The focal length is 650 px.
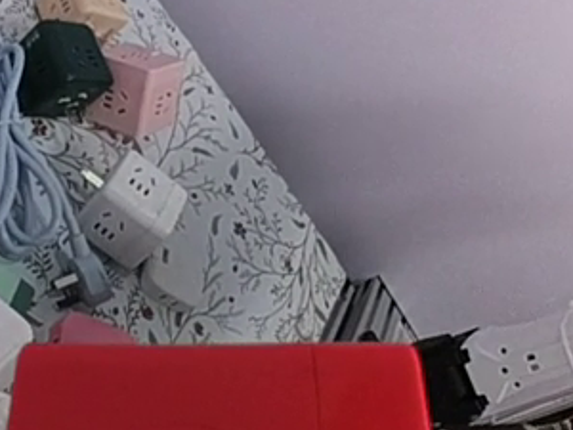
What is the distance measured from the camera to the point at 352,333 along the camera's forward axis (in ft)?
2.400

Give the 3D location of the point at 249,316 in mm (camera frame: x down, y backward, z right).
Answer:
(92, -589, -34)

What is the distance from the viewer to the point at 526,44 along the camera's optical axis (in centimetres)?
68.8

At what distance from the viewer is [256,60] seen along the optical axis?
2.586ft

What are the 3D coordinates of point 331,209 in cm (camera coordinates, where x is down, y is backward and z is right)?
(-0.7, -83.9, 5.8)

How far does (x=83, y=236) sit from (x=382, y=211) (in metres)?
0.476

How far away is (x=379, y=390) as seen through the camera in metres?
0.089

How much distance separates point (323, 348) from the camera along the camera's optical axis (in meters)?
0.092

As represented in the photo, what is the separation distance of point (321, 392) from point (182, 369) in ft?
0.064

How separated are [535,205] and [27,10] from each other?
60.4 centimetres

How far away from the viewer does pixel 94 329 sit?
1.346 feet

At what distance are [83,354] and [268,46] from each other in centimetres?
72.7

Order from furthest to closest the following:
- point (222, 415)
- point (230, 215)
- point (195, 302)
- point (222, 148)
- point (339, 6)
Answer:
point (339, 6) → point (222, 148) → point (230, 215) → point (195, 302) → point (222, 415)

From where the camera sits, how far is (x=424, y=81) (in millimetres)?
739

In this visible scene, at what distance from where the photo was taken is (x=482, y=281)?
82.1cm

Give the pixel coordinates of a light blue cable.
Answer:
(4,155)

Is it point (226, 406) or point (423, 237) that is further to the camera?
point (423, 237)

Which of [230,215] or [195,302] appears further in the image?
[230,215]
